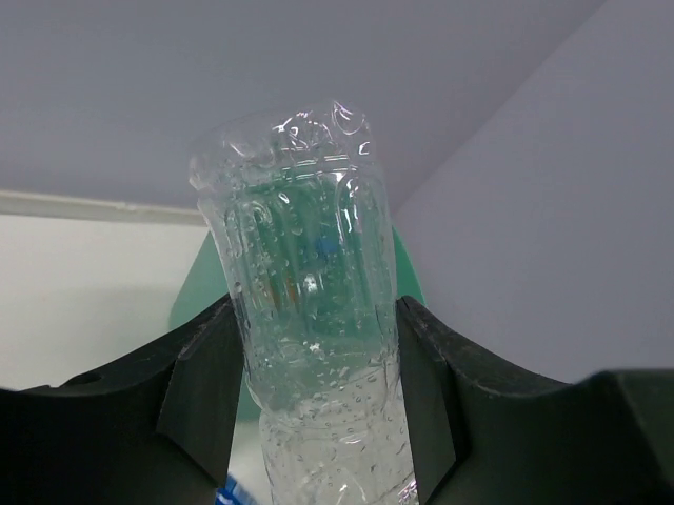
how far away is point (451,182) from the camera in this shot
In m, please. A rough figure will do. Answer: 0.85
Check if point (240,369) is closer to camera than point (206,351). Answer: No.
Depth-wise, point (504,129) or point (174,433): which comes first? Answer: point (174,433)
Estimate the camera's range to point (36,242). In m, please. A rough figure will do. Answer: 0.50
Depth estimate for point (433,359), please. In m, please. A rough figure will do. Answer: 0.09
